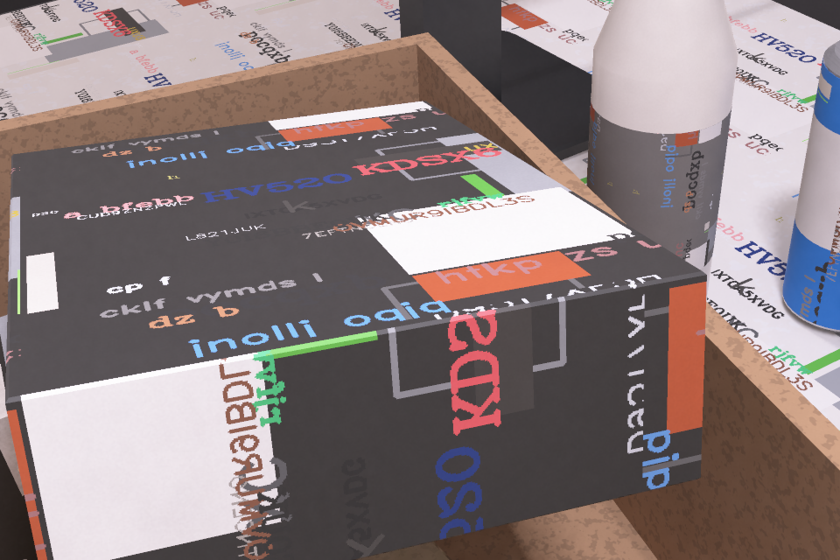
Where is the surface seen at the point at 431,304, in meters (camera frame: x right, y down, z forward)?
(0.003, 0.006, 0.268)

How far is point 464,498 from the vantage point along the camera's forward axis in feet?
0.910

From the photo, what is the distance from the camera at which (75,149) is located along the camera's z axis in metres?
0.427

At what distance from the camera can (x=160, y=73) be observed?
820 millimetres

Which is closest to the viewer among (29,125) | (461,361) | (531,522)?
(461,361)

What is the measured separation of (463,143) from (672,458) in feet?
0.495

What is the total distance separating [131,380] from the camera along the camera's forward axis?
0.794 feet

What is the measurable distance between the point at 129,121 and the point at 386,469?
30.0 cm

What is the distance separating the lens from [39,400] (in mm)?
237

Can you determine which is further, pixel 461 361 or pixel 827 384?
pixel 827 384

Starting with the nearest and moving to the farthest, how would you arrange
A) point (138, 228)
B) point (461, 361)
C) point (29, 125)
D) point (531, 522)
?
point (461, 361) → point (138, 228) → point (531, 522) → point (29, 125)

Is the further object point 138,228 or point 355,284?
point 138,228

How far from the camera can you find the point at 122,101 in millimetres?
516

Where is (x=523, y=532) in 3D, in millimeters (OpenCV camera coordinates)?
(41, 99, 458)

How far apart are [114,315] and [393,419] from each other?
0.070 metres

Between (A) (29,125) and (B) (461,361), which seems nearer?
(B) (461,361)

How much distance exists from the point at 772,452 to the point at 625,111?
0.183m

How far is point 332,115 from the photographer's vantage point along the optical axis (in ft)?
1.485

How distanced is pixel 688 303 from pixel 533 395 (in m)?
0.043

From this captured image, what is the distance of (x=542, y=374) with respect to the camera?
0.895 ft

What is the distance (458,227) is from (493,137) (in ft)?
0.590

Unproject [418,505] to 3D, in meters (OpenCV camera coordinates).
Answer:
(0.000, 0.053, 0.274)

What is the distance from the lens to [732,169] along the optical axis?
2.242 feet
